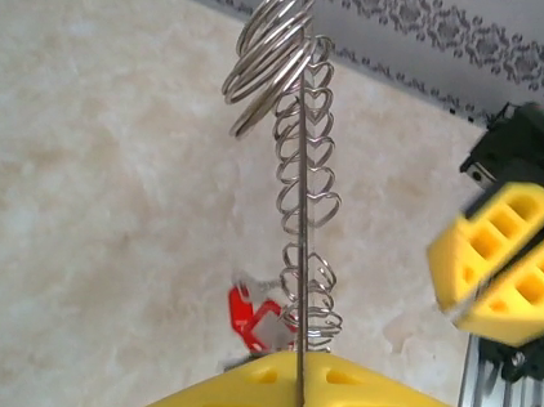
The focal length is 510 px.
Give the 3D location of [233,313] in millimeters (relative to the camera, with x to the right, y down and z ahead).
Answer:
(-35, 104, 484)

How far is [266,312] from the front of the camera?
19.39 inches

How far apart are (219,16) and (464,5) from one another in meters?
0.34

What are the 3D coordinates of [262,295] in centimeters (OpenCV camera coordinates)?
(-0.9, 9.0, 50.2)

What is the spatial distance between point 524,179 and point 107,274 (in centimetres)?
38.8

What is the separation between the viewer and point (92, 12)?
2.251 ft

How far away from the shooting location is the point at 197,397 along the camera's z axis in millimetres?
75

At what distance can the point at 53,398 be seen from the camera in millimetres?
419

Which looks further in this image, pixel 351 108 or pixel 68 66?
pixel 351 108

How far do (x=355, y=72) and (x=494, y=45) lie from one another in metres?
0.20

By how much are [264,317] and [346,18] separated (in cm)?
48.3

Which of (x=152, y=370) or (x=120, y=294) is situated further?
(x=120, y=294)

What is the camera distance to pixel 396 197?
60.4 cm

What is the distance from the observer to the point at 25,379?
423 millimetres

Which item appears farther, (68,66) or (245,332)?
(68,66)

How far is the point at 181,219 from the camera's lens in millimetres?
534

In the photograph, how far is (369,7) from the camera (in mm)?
724

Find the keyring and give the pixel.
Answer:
[302,156]
